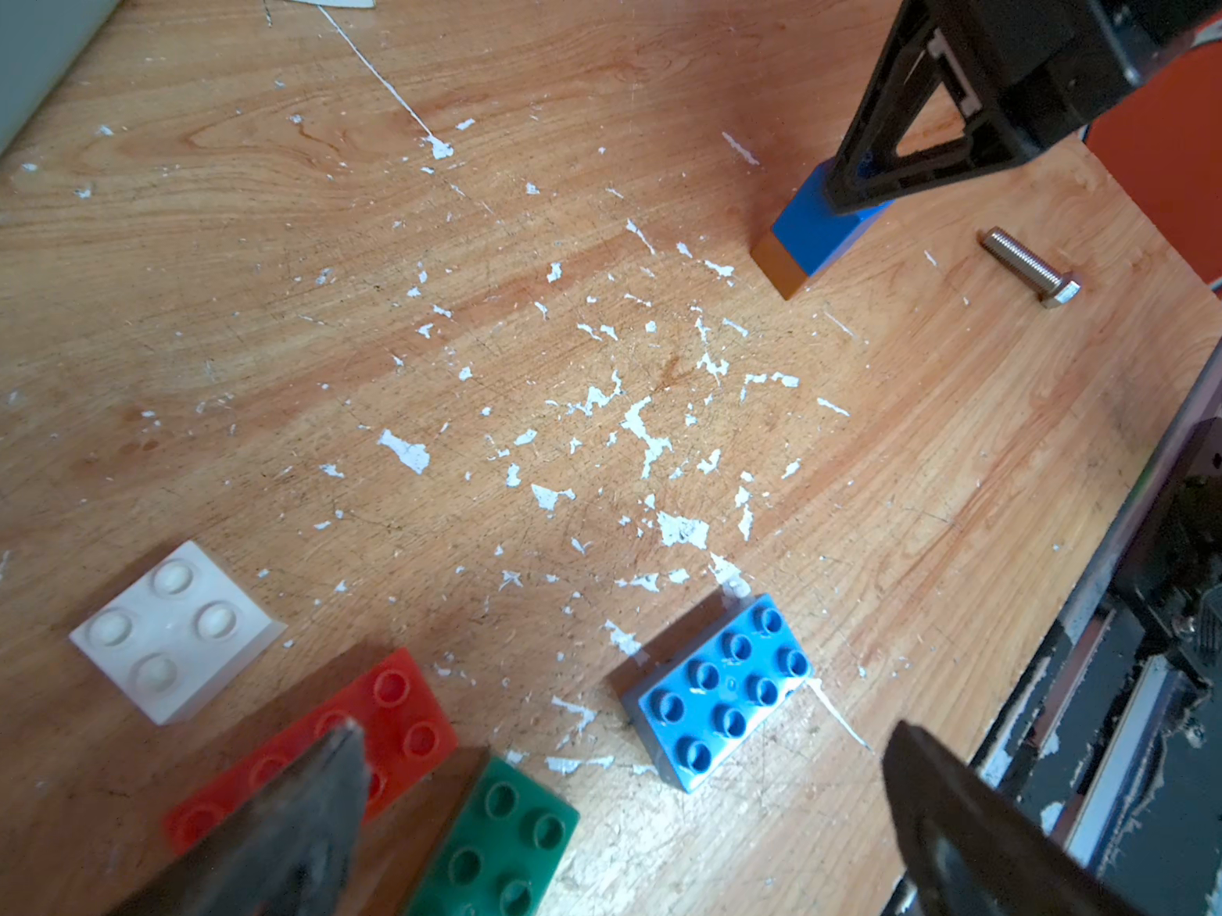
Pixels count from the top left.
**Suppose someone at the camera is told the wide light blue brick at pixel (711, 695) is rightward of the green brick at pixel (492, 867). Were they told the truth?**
yes

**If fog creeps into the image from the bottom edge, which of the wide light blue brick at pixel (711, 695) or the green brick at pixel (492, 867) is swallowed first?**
the green brick

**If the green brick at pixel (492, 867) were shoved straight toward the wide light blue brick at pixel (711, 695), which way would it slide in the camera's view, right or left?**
right

